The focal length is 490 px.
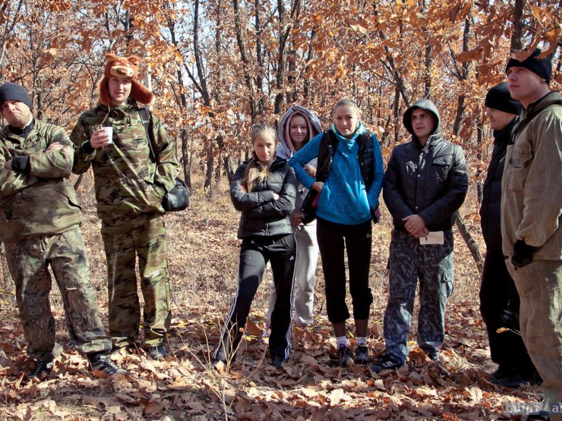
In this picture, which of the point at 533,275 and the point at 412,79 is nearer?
the point at 533,275

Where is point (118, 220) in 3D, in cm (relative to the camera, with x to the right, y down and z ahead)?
(-144, 9, 431)

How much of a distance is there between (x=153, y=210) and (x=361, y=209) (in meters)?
1.86

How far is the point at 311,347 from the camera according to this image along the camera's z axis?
16.0 feet

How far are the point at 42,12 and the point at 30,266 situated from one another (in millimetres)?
6834

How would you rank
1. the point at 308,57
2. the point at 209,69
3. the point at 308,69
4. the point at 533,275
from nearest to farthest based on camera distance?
1. the point at 533,275
2. the point at 308,69
3. the point at 308,57
4. the point at 209,69

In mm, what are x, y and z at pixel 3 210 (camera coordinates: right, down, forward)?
(-2226, -3, 3886)

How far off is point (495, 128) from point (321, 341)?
2618 millimetres

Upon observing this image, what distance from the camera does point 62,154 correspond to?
12.8 ft

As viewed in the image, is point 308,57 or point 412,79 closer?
point 412,79

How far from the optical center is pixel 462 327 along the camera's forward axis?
5.94 m

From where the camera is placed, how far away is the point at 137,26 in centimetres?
776

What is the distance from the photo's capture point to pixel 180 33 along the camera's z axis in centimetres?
1636

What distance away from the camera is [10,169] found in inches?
149

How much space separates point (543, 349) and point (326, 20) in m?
5.91

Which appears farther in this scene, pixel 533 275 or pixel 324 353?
pixel 324 353

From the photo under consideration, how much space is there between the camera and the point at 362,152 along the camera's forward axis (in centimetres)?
441

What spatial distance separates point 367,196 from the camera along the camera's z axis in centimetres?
438

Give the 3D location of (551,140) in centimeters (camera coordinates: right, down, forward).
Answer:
(158, -41, 288)

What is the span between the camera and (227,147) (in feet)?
35.1

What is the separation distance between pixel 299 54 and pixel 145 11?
693 centimetres

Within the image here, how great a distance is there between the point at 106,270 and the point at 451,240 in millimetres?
6105

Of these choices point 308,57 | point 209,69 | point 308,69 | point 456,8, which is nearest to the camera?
point 456,8
